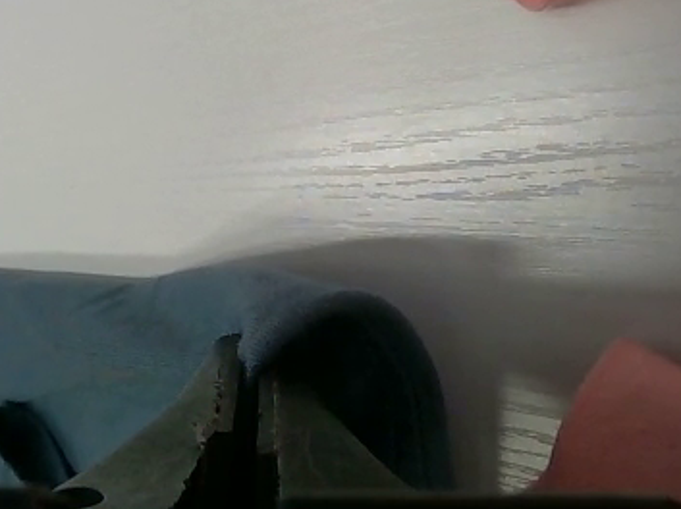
Question: Which of these two is further from the camera: the spot at pixel (56, 41), the spot at pixel (587, 455)?
Answer: The spot at pixel (56, 41).

Question: Can you tell how far the spot at pixel (74, 471) is from the camera, in inches?
Answer: 9.2 in.

Question: From this vantage point, how far off is the spot at pixel (163, 107), in inches?
Answer: 7.6 in.

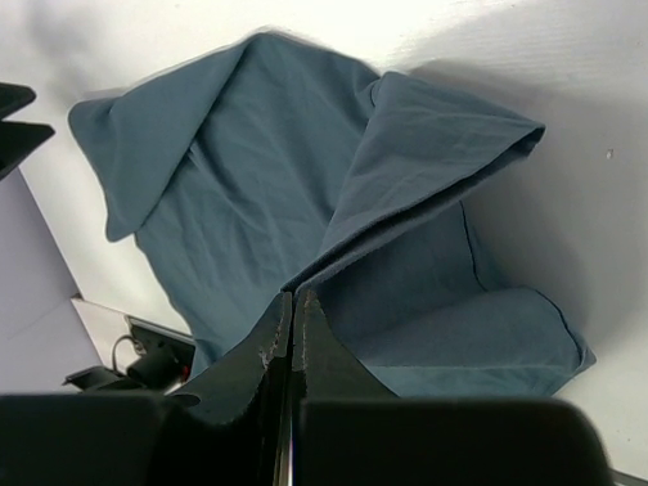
Question: Which of these two is further from the camera: the spot at pixel (5, 463), the spot at pixel (518, 202)?
Answer: The spot at pixel (518, 202).

Question: Can you tell how far the spot at pixel (472, 345) is from the camera, in inches?
Answer: 11.1 in.

Question: From this vantage point, how far off is the spot at pixel (167, 331), in inches?
Answer: 28.0 in.

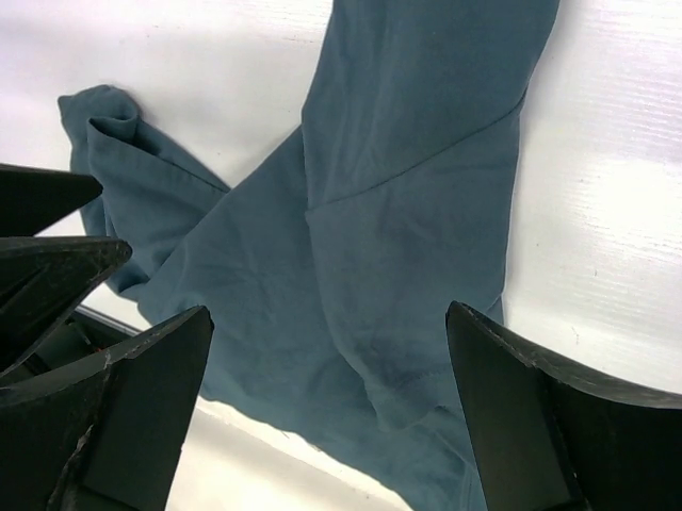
Question: Which of these two is further from the camera: the spot at pixel (574, 493), the spot at pixel (401, 117)?
Answer: The spot at pixel (401, 117).

Question: Can you tell how far the spot at pixel (11, 294) is from the camera, in inches?
Answer: 7.3 in.

Question: From this vantage point, how far off is the spot at pixel (627, 175), in inches?
Answer: 8.0 in.

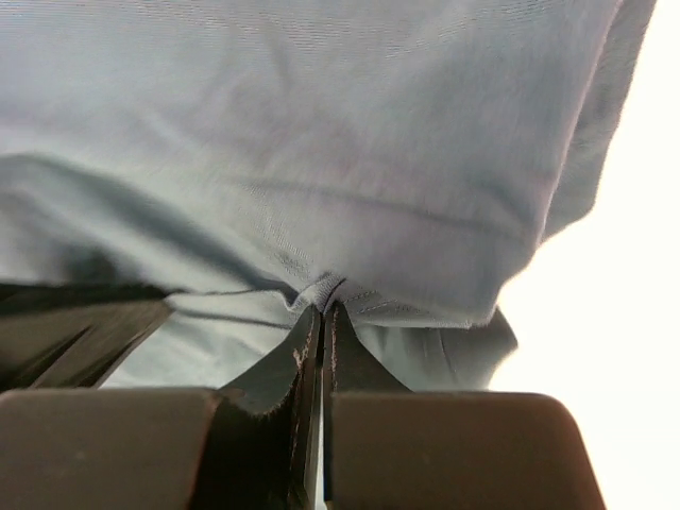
Question: Which of these two is further from the camera: the spot at pixel (283, 77), the spot at pixel (366, 425)?
Answer: The spot at pixel (283, 77).

Question: Can you tell how far the spot at pixel (145, 371) is from the camera, in inches?
Answer: 9.7 in.

Question: From this vantage point, how far off is the spot at pixel (371, 282), in inches?
Answer: 6.2 in.

